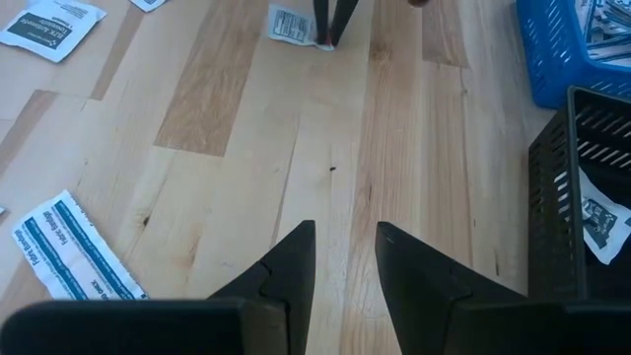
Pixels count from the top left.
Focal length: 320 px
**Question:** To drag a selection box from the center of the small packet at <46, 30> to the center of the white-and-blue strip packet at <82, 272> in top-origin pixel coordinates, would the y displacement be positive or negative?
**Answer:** positive

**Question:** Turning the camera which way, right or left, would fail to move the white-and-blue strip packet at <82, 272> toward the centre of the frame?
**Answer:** right

